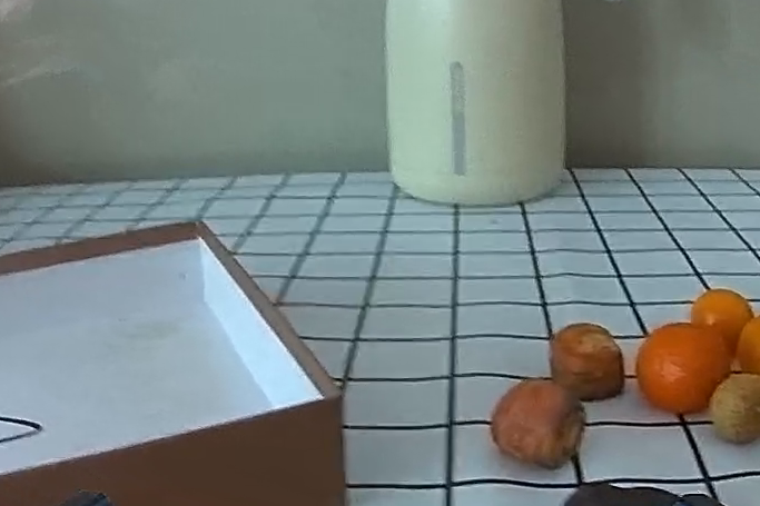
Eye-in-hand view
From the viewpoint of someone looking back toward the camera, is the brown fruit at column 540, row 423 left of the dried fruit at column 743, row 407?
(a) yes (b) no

(b)

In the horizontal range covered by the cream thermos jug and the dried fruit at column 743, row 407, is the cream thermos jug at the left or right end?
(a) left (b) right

(a)

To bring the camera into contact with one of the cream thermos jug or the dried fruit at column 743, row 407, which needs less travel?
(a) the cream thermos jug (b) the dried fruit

(b)

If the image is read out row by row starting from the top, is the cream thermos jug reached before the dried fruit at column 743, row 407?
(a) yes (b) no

(a)

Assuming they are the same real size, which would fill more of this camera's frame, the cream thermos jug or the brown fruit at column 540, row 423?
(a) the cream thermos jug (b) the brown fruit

(b)

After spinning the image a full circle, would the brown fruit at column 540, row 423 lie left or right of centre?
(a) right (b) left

(a)

